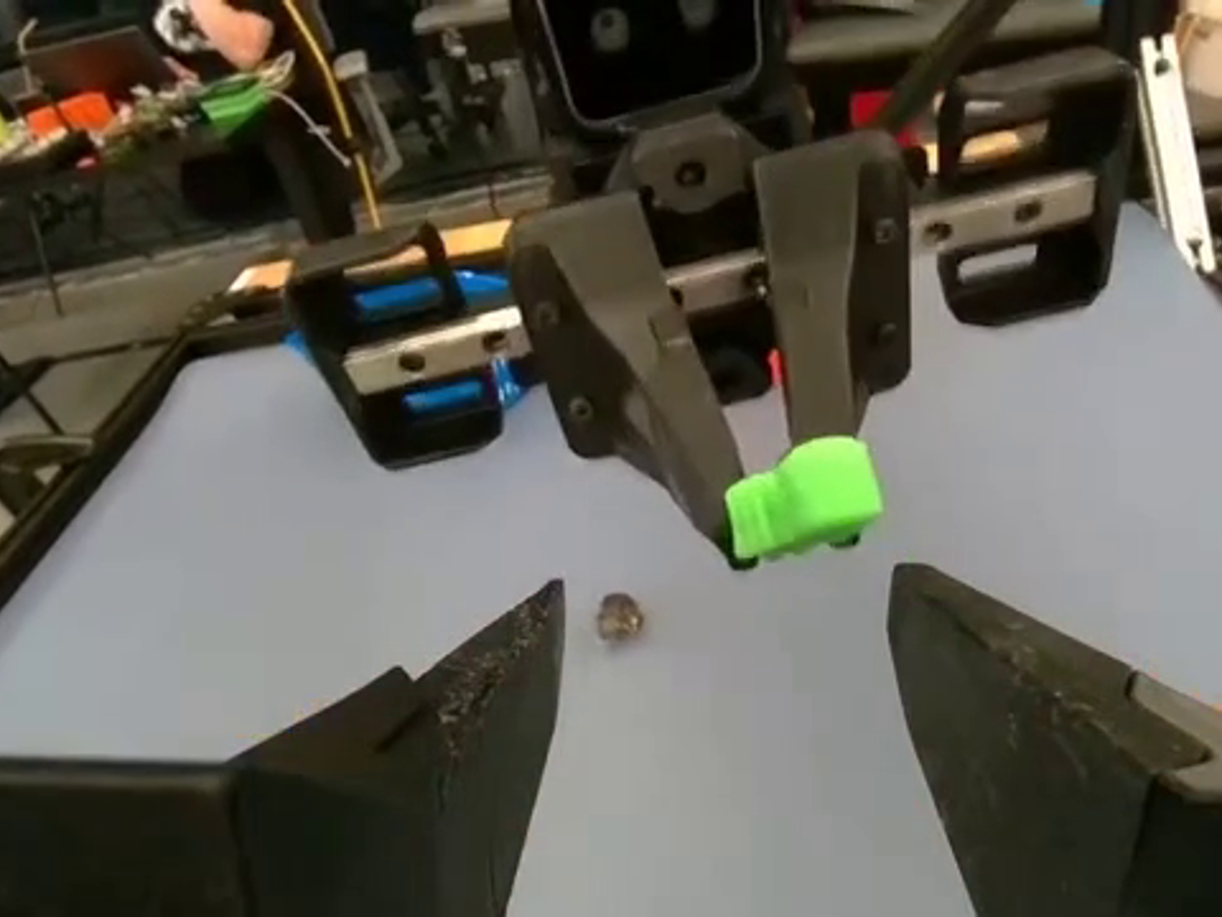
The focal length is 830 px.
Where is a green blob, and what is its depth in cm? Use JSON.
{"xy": [808, 505], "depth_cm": 10.5}
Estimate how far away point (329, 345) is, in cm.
18.9
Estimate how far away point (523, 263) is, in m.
0.163
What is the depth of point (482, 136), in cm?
341.8
